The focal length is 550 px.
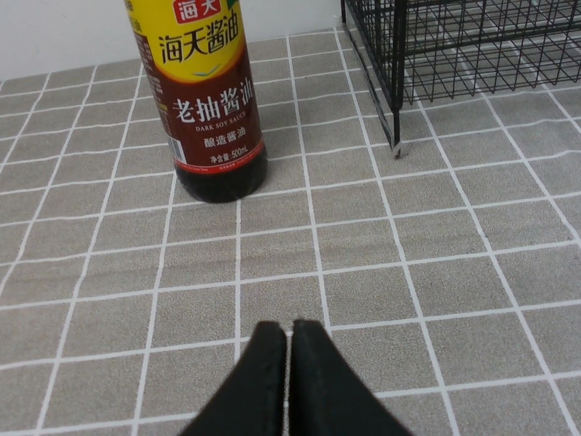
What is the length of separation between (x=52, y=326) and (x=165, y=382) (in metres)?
0.082

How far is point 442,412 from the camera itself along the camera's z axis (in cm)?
24.6

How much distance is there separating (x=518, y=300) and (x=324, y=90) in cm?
25.1

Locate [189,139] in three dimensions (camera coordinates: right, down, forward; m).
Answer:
(-0.062, -0.048, 0.336)

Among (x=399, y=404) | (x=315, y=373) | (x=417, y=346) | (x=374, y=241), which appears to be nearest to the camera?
(x=315, y=373)

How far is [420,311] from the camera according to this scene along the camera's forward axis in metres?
0.288

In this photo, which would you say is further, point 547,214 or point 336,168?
point 336,168

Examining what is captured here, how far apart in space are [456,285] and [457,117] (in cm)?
16.4

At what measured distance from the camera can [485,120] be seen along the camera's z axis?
40.9 centimetres

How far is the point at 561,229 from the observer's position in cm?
32.0

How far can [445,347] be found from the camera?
270mm

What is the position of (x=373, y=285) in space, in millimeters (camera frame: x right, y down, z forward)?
(46, 38, 304)

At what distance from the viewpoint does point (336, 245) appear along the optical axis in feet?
1.085

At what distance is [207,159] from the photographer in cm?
34.5

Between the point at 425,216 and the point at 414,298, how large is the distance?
0.066m

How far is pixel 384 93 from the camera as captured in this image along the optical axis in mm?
403

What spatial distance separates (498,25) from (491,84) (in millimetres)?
104

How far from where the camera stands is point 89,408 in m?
0.266

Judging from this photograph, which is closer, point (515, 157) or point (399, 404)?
point (399, 404)

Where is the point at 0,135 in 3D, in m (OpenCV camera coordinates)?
(-0.253, -0.072, 0.472)

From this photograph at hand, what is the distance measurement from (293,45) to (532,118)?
237 mm

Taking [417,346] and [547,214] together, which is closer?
[417,346]

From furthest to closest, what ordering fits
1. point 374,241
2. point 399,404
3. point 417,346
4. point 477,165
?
point 477,165 → point 374,241 → point 417,346 → point 399,404
